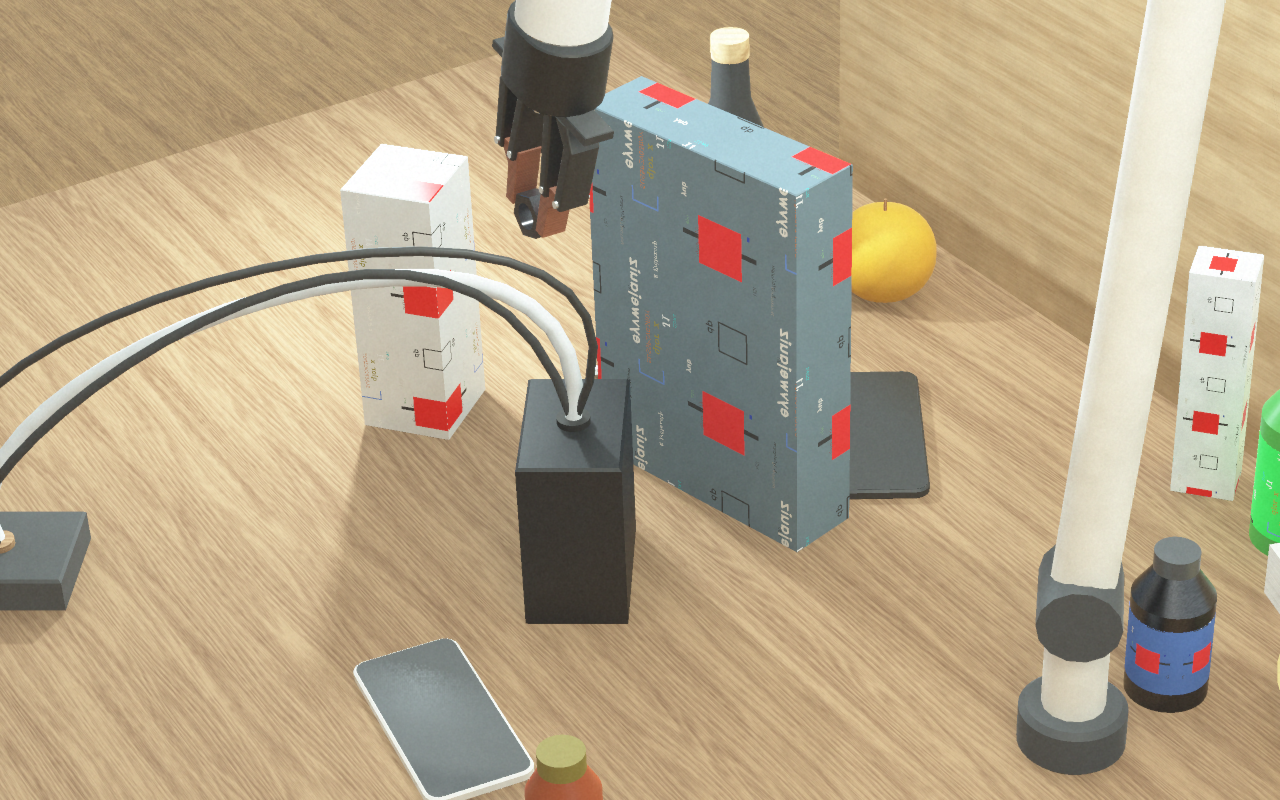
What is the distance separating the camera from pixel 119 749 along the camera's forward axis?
1.840 meters

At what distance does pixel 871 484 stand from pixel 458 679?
14.19 inches

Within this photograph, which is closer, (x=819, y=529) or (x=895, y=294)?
(x=819, y=529)

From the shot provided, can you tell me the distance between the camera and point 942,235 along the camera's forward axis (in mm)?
2872

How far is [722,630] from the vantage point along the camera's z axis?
6.311ft

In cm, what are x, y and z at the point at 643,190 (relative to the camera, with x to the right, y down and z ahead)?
(0.2, -14.6, 194.5)

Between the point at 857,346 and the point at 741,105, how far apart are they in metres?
0.212

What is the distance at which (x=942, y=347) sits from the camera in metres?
2.214

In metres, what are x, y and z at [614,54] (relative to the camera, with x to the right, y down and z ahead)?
(-0.024, -0.329, 2.662)

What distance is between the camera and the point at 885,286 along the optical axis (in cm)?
223.4

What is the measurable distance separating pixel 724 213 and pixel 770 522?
0.795 feet

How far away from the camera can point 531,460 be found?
187.1cm

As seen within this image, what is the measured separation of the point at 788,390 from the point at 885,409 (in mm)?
222

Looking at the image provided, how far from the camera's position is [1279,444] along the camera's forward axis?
1.921 m

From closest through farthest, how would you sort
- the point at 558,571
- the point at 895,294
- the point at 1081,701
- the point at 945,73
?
the point at 1081,701
the point at 558,571
the point at 895,294
the point at 945,73

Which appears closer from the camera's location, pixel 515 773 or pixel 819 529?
pixel 515 773

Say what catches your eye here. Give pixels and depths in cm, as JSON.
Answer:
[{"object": "bottle", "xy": [1170, 630], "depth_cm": 179.8}, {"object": "box", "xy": [410, 324], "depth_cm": 207.9}]

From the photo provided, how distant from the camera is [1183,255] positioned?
8.341 feet
